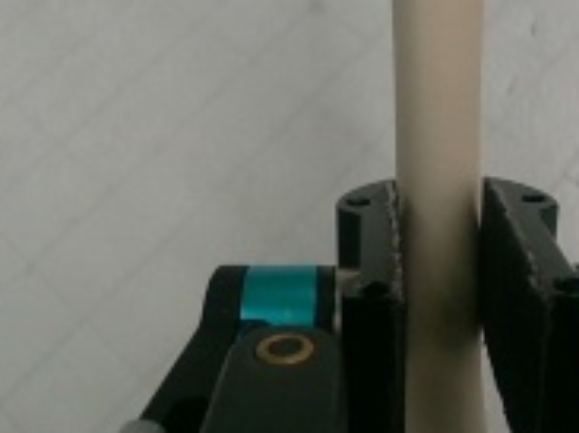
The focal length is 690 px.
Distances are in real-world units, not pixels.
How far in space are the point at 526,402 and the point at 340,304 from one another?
0.03 metres

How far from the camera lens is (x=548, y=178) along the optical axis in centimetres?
15.2

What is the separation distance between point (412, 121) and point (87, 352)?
0.09 m

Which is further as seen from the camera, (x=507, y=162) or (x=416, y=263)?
(x=507, y=162)

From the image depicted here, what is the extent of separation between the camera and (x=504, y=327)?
8.6cm

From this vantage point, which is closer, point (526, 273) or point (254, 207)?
point (526, 273)

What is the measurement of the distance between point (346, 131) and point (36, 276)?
0.254ft

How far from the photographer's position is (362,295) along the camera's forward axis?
0.07m

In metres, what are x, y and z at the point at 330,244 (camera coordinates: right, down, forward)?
(0.010, 0.006, 0.153)

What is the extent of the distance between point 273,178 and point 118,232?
37mm

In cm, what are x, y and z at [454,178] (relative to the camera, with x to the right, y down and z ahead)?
(2.3, -0.5, 9.2)

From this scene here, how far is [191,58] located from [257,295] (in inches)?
4.34

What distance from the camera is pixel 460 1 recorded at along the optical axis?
8.9 centimetres

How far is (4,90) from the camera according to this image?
18.3cm

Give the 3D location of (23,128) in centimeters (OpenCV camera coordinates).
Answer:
(-6.5, -2.2, 17.7)

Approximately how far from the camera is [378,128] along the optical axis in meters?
0.16

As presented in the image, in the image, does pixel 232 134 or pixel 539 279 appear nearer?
pixel 539 279

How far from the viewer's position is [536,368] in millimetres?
73

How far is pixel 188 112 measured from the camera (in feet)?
0.57

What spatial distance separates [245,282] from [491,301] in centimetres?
3.4

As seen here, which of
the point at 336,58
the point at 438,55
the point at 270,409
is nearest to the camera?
the point at 270,409

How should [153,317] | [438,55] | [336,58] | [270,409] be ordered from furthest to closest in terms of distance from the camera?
[336,58] > [153,317] > [438,55] > [270,409]

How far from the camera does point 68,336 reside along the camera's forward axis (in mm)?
154
